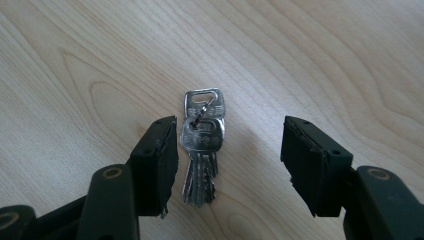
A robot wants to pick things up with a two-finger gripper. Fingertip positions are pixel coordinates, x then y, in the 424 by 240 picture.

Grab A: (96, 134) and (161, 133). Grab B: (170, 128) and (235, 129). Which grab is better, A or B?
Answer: B

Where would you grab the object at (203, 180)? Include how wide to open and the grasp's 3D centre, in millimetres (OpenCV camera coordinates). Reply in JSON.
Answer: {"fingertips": [[161, 141], [238, 150]], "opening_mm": 47, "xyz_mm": [-7, 16, 133]}

